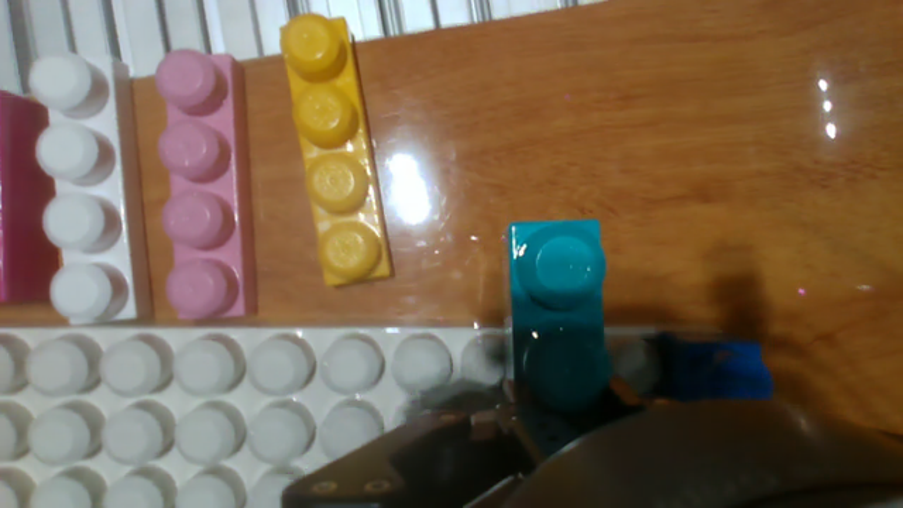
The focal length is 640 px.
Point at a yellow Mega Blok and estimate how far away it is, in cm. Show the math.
Location: (328, 105)
Edges: (304, 153), (368, 141)
Apparent size = sqrt((368 - 304)^2 + (153 - 141)^2) = 65 px
Real size ≈ 3.0 cm
Depth = focal length * real size / apparent size = 640 * 3.0 / 65 = 29.5 cm
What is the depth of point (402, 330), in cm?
30.2
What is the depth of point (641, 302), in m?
0.325
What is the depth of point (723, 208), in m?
0.325
